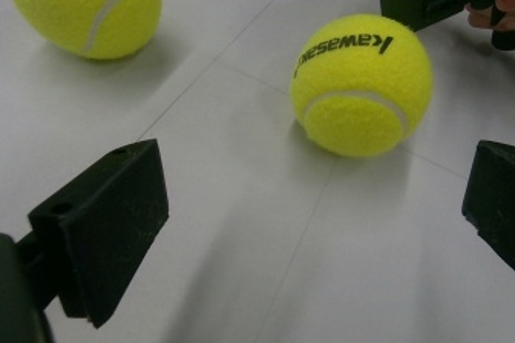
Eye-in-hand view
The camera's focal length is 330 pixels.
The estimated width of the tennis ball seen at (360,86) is 6.0 cm.
